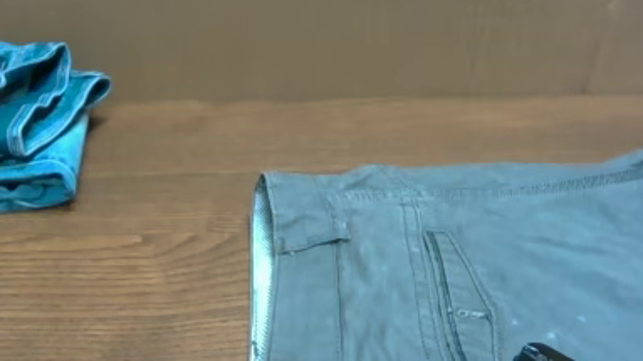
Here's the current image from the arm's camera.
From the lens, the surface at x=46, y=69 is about 19 in away.
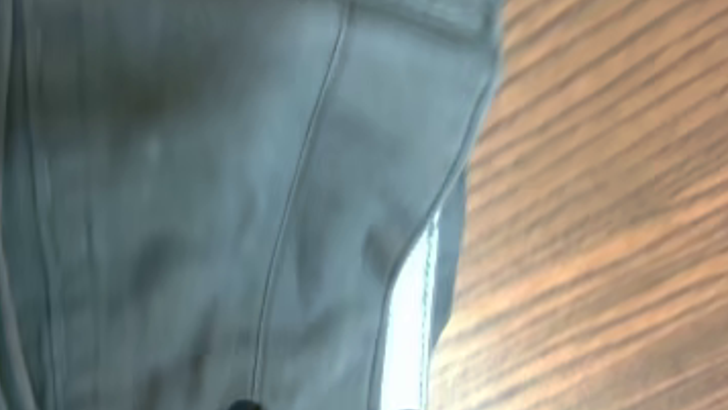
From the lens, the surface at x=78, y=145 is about 7 in away.
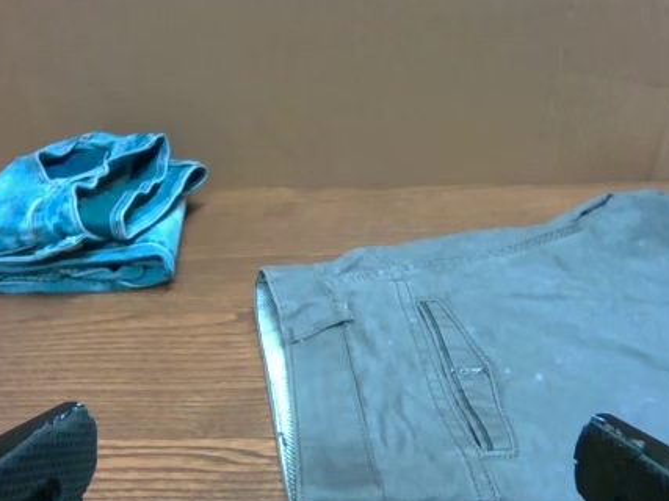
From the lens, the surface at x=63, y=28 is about 21 in away.
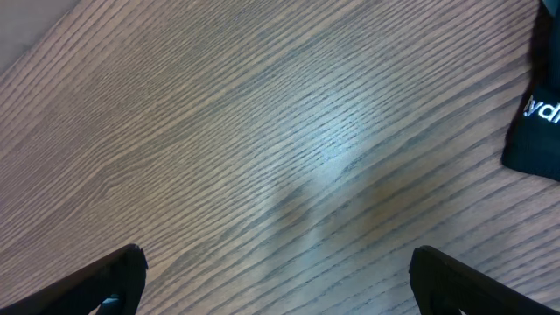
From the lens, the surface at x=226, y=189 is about 9 in away.
